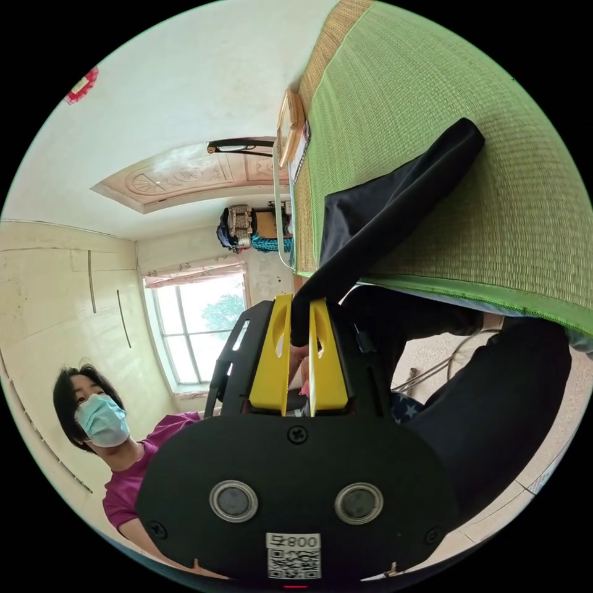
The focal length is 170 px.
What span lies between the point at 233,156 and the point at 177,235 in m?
2.653

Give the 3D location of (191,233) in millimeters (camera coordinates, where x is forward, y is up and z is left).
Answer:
(3166, 1464, 2361)

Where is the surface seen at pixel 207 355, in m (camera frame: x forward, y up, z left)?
(4.098, -1.444, 2.467)

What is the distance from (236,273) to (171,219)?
5.656 ft

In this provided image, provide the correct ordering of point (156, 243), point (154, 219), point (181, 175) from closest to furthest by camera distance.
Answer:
point (181, 175) < point (154, 219) < point (156, 243)

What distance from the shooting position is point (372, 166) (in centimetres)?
32.5

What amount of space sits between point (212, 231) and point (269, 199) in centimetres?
160.3

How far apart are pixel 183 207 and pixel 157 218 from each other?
2.093ft

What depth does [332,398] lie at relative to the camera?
6.2cm

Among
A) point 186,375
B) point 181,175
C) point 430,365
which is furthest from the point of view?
point 186,375

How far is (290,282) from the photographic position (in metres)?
3.918

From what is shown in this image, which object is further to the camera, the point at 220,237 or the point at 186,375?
the point at 186,375

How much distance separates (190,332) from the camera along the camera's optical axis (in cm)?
388.3

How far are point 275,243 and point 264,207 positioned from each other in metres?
0.676

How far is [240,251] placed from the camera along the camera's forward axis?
10.936 feet

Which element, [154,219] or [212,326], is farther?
[212,326]

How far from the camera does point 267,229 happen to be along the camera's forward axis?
2814 mm

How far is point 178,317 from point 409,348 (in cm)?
471.4

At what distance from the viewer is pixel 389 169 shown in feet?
0.907

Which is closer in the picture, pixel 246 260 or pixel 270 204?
pixel 270 204

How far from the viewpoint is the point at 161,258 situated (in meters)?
3.118

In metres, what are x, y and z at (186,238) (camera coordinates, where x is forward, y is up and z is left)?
(3.165, 1.352, 2.497)

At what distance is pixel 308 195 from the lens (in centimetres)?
80.2
